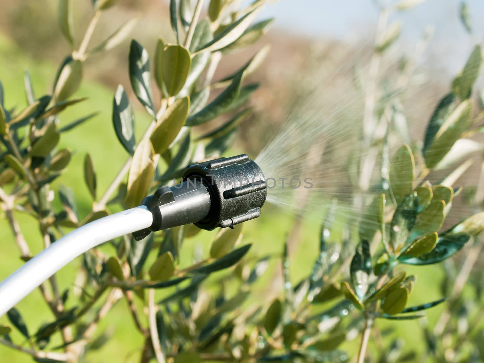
Does the sunlit leaf at [141, 75] fit in 1 inch of space side to side?
A. No
B. Yes
-> B
Does the black spray nozzle fit in 3 inches of space side to side?
A. No
B. Yes
-> B
Which is larger in absolute terms, the sunlit leaf at [141, 75] or the black spray nozzle?
A. the black spray nozzle
B. the sunlit leaf
-> A
Which is farther away in this picture, the sunlit leaf at [141, 75] or the black spray nozzle?
A. the black spray nozzle
B. the sunlit leaf
-> B
